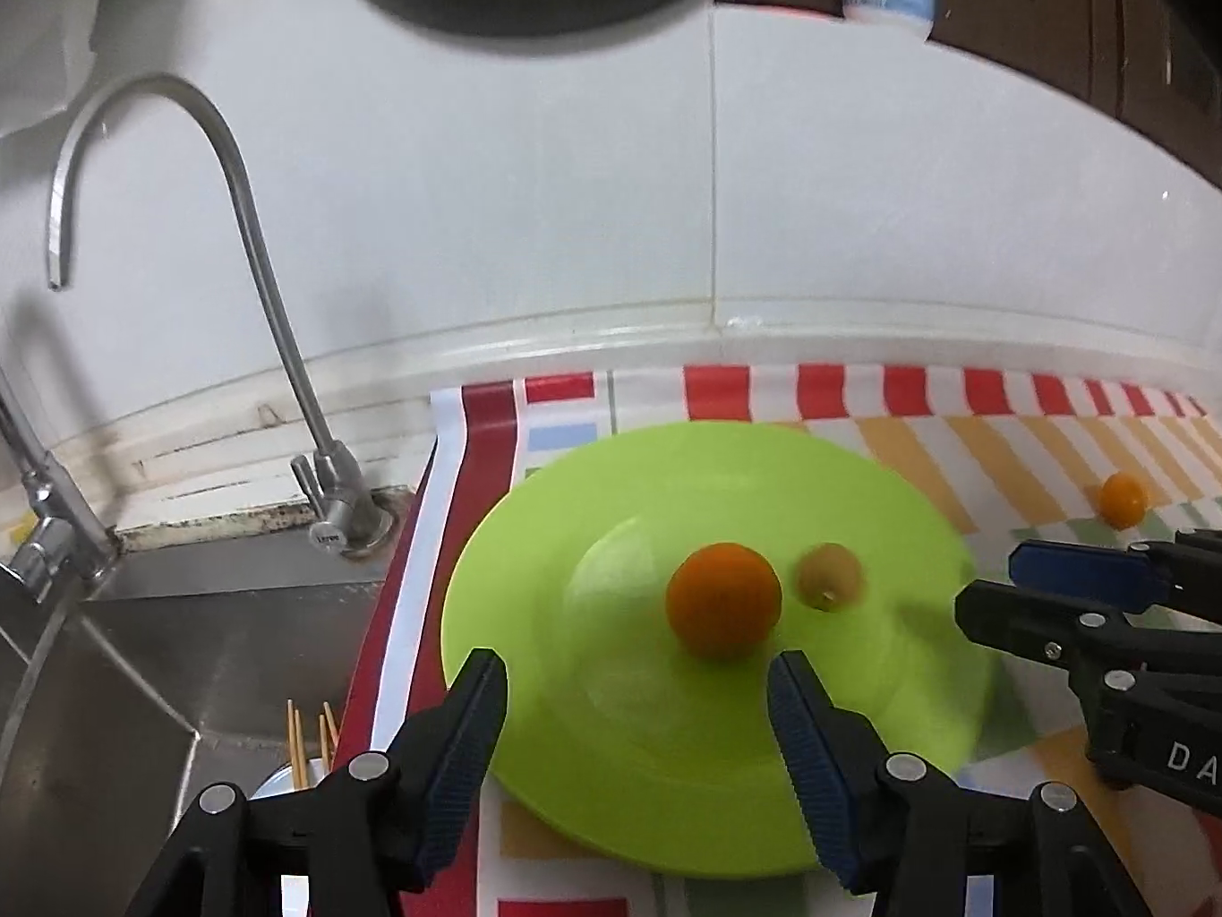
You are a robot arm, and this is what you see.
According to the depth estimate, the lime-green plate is 17.1 cm from the camera.
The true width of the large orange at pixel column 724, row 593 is 4.3 cm.
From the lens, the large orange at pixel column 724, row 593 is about 19.1 cm away.
